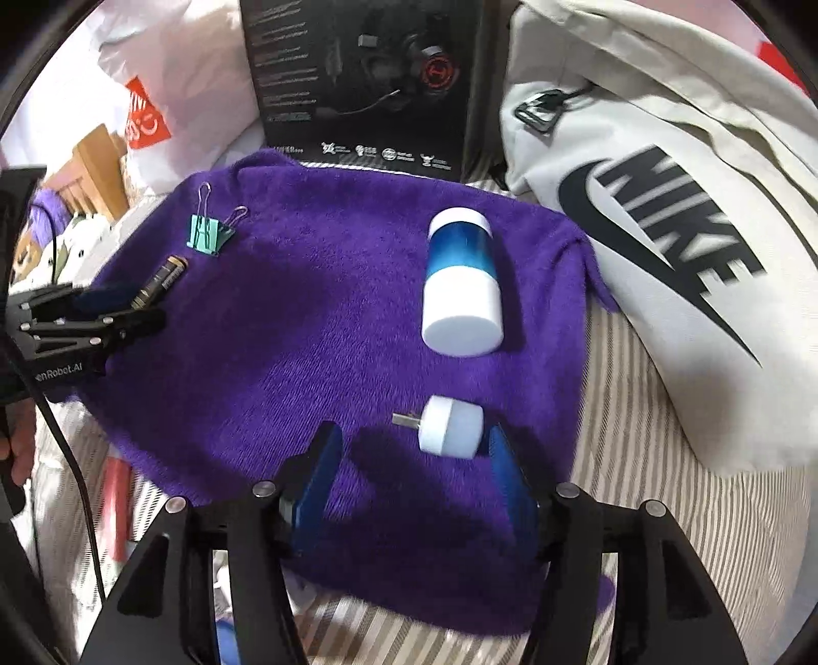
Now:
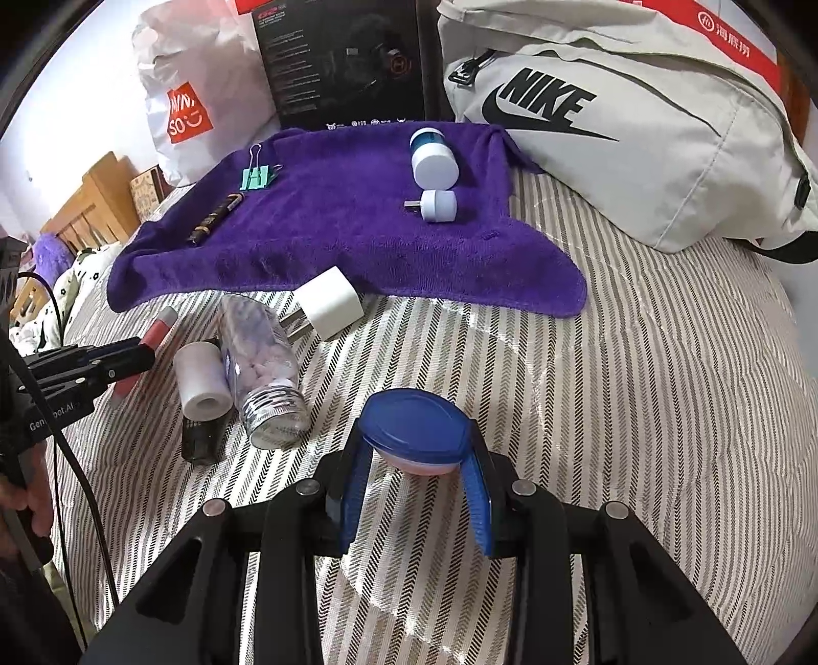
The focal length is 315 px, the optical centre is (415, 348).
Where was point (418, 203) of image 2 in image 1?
[416, 426]
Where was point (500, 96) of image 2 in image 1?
[597, 179]
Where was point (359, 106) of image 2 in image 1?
[369, 122]
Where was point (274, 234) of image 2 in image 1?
[205, 379]
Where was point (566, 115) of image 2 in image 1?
[703, 276]
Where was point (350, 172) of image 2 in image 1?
[330, 261]
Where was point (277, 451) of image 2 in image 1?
out of view
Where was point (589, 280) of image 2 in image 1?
hidden
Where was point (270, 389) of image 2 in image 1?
out of view
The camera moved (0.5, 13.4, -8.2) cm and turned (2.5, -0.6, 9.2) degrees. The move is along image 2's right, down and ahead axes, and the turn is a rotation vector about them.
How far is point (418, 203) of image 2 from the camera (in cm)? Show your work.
Same point in image 1: (416, 426)
Lens distortion: too large to triangulate
Depth by eye ≈ 20.1 cm
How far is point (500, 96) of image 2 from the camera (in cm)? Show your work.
Same point in image 1: (597, 179)
Lens distortion: too large to triangulate
Depth by eye ≈ 21.5 cm
